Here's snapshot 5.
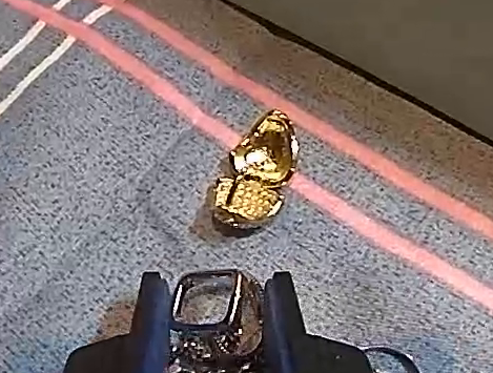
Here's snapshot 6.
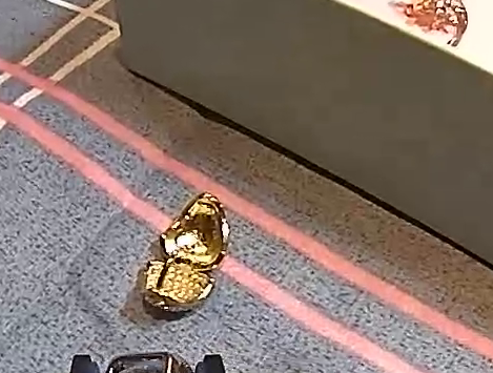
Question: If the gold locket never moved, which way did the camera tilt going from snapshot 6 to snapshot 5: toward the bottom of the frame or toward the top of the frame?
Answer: toward the bottom of the frame

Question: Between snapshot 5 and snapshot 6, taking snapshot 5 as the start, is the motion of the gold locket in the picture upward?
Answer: no

